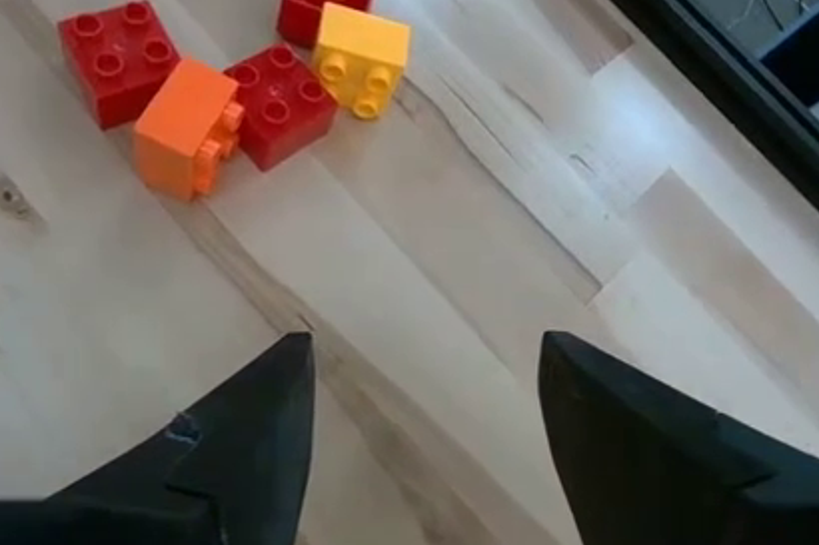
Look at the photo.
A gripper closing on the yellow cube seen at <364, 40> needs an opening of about 1.2 inches.
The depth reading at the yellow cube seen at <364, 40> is 8.9 inches.
